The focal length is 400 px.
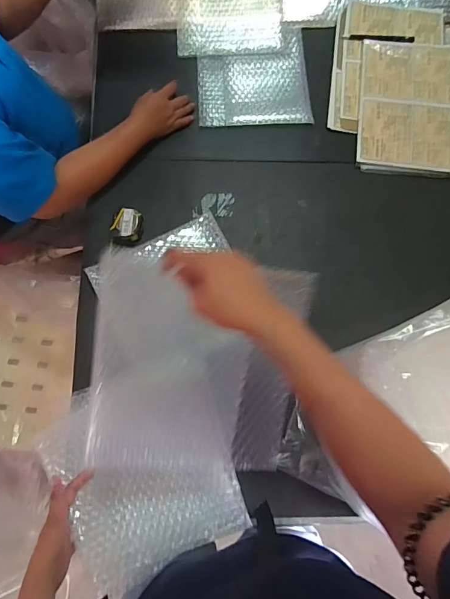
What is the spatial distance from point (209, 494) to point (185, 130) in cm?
65.8

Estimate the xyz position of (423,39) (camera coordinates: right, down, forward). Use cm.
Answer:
(42.8, -56.3, 85.3)

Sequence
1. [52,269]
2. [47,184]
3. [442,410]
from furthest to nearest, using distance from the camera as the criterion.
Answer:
[52,269]
[47,184]
[442,410]

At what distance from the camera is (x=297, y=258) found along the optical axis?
74.8cm

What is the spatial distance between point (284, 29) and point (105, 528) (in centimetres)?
99.7

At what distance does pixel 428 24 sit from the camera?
0.860m

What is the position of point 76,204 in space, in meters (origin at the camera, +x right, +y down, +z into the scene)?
(-0.274, -0.176, 0.711)

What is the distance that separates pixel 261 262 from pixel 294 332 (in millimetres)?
388

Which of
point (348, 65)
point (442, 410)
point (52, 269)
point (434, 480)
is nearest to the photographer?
point (434, 480)

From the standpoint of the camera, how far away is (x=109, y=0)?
80.4cm

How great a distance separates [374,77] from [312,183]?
0.276 meters

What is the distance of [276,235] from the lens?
750mm

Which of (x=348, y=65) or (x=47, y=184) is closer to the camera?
(x=47, y=184)

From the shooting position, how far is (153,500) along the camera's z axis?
0.612m

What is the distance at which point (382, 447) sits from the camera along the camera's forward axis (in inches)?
13.66

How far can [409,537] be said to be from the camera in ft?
1.035

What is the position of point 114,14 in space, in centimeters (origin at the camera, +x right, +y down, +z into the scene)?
(-23.8, -61.4, 80.8)

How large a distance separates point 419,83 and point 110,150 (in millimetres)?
647

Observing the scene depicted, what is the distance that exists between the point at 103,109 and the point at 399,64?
24.77 inches

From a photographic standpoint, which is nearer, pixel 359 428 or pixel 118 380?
pixel 359 428

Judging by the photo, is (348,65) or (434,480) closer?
(434,480)

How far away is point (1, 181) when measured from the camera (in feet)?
1.969

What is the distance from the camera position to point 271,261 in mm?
752
